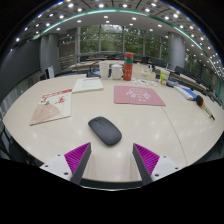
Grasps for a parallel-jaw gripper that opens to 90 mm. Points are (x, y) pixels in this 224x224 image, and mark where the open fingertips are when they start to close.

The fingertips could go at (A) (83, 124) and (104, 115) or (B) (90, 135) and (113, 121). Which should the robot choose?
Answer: B

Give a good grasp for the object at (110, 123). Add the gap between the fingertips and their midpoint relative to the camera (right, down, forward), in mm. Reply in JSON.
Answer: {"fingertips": [[93, 137], [115, 124]], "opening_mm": 81, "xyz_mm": [-21, 54, 249]}

